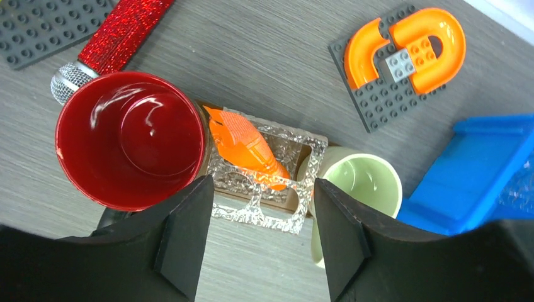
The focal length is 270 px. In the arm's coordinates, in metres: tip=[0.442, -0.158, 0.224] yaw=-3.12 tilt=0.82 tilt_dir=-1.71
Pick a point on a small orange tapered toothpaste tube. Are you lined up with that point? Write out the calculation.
Small orange tapered toothpaste tube: pixel (242, 145)
Spot straight below the gripper: (244, 166)
Error right in the image ~ -0.005 m
Error up in the image ~ 0.019 m
Image right, in the arm's axes = (cos(yaw), sin(yaw)) = (cos(-3.12), sin(-3.12)) = (-1.000, -0.022)
Image up, in the arm's axes = (-sin(yaw), cos(yaw)) = (0.022, -1.000)
Move = error right * image right + error up * image up = -0.005 * (-1.000, -0.022) + 0.019 * (0.022, -1.000) = (0.005, -0.019) m
Target = tip + move = (0.442, -0.158) + (0.005, -0.019) = (0.447, -0.177) m
Length of the move = sqrt(0.005**2 + (-0.019)**2) = 0.01965 m
Lined up (within 0.02 m)? 0.01965 < 0.02, so yes
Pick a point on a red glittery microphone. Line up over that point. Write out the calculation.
Red glittery microphone: pixel (130, 22)
Spot straight below the gripper: (244, 166)
Error right in the image ~ -0.113 m
Error up in the image ~ 0.144 m
Image right, in the arm's axes = (cos(yaw), sin(yaw)) = (cos(-3.12), sin(-3.12)) = (-1.000, -0.022)
Image up, in the arm's axes = (-sin(yaw), cos(yaw)) = (0.022, -1.000)
Move = error right * image right + error up * image up = -0.113 * (-1.000, -0.022) + 0.144 * (0.022, -1.000) = (0.116, -0.142) m
Target = tip + move = (0.442, -0.158) + (0.116, -0.142) = (0.558, -0.300) m
Length of the move = sqrt(0.116**2 + (-0.142)**2) = 0.183 m
Lined up before moving (within 0.02 m)? 0.183 >= 0.02, so no
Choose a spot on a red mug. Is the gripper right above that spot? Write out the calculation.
Red mug: pixel (130, 129)
Spot straight below the gripper: (244, 166)
Error right in the image ~ -0.115 m
Error up in the image ~ 0.032 m
Image right, in the arm's axes = (cos(yaw), sin(yaw)) = (cos(-3.12), sin(-3.12)) = (-1.000, -0.022)
Image up, in the arm's axes = (-sin(yaw), cos(yaw)) = (0.022, -1.000)
Move = error right * image right + error up * image up = -0.115 * (-1.000, -0.022) + 0.032 * (0.022, -1.000) = (0.116, -0.029) m
Target = tip + move = (0.442, -0.158) + (0.116, -0.029) = (0.558, -0.187) m
Length of the move = sqrt(0.116**2 + (-0.029)**2) = 0.120 m
Lined up (within 0.02 m)? 0.120 >= 0.02, so no
